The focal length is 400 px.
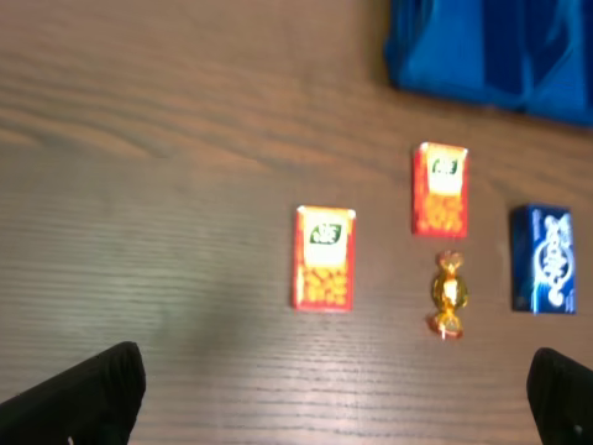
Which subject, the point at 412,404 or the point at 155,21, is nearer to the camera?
the point at 412,404

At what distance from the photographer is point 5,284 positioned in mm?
229

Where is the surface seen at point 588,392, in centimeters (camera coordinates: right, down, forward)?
(5.3, 3.1, 6.8)

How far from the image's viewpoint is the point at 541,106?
0.909 feet

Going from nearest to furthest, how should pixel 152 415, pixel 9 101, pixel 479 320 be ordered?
pixel 152 415 < pixel 9 101 < pixel 479 320

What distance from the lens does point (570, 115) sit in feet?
0.94

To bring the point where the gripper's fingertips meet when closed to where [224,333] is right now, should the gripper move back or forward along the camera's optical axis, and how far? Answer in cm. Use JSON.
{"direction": "forward", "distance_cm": 14.6}

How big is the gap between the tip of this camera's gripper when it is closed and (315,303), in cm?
15.0

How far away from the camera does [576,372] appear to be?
73 millimetres

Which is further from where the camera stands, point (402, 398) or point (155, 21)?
point (155, 21)

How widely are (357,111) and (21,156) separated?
211 millimetres

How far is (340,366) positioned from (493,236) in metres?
0.15

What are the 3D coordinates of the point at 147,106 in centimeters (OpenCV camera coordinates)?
(-9.4, -7.3, 26.1)

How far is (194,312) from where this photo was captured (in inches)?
9.53

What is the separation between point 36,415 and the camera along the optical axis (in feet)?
0.24

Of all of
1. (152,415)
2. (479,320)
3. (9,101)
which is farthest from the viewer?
(479,320)

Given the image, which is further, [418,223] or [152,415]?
[418,223]

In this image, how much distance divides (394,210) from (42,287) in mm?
218

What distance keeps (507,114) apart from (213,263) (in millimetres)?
254

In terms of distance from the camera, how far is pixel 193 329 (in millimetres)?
240

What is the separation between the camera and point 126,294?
23.8cm

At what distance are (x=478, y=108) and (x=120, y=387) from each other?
1.008ft

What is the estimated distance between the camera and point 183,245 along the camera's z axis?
248 millimetres

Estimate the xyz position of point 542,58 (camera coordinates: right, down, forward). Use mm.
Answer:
(163, -108, 251)

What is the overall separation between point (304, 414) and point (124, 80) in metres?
0.24

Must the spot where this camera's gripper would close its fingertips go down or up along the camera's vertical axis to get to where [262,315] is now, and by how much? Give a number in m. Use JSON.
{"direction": "down", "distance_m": 0.021}

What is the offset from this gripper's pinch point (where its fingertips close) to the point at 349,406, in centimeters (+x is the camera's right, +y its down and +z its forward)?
(2.5, 7.8, 15.0)
